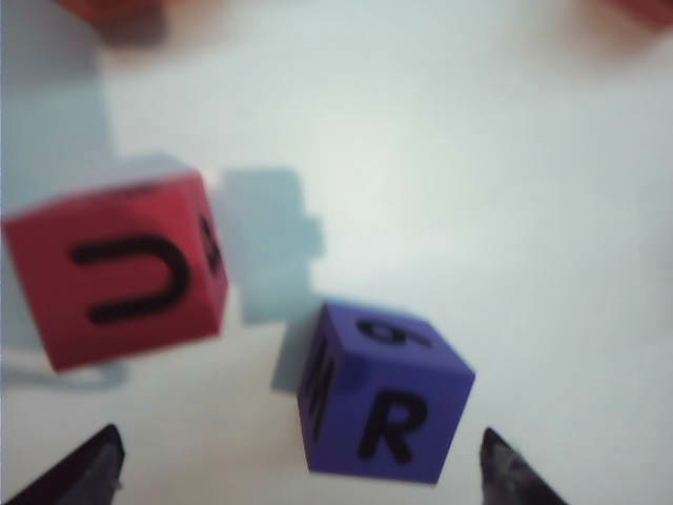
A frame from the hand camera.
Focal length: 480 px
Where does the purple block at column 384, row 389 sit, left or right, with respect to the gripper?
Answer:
right
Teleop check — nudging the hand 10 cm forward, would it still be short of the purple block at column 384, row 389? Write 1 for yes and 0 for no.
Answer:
0
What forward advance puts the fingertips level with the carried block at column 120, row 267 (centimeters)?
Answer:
5.7 cm
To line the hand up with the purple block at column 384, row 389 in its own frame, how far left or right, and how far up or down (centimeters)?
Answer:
right by 2.2 cm; down by 4.1 cm
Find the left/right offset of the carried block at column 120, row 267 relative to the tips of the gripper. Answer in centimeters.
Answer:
left by 5.8 cm
